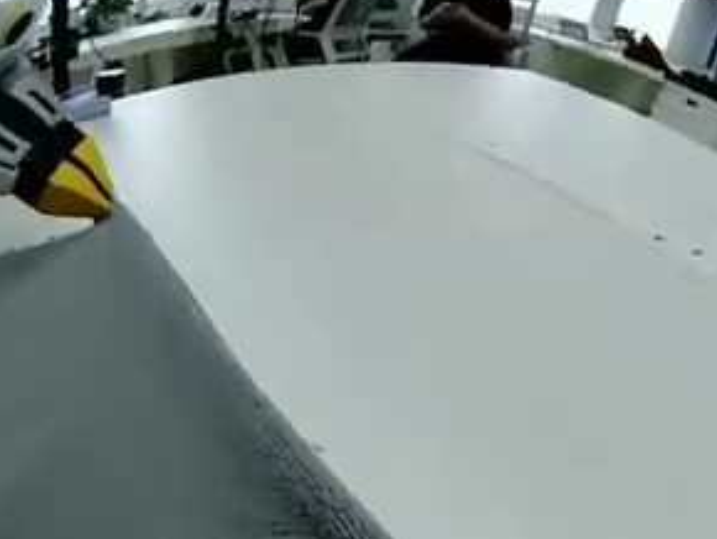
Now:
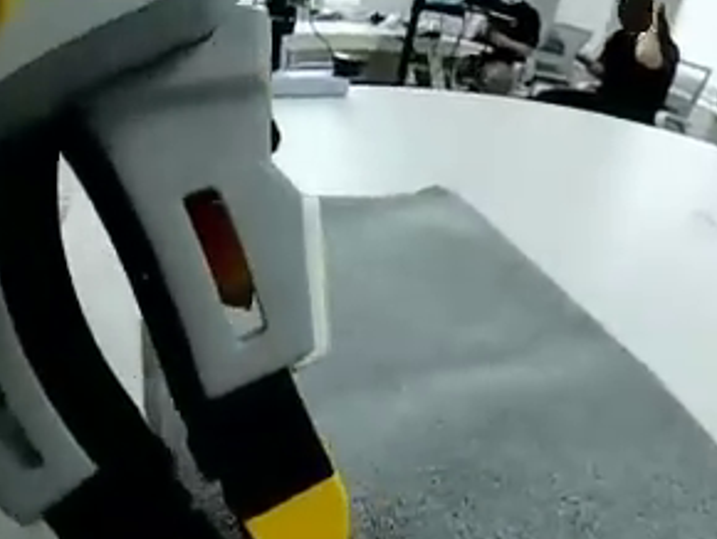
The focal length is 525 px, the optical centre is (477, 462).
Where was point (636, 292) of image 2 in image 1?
[314, 252]
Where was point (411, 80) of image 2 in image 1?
[226, 66]
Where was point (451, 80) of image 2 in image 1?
[276, 56]
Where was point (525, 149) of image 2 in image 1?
[268, 122]
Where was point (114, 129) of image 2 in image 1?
moved
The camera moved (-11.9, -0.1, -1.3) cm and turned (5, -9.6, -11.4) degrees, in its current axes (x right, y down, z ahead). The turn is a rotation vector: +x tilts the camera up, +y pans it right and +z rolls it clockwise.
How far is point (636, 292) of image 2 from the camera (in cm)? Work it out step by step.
Match in image 1: (314, 252)
Lens distortion: too large to triangulate
Estimated depth ~ 29.8 cm
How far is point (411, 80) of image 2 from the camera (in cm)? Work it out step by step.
Match in image 1: (226, 66)
Lens distortion: too large to triangulate
Estimated depth ~ 176.8 cm
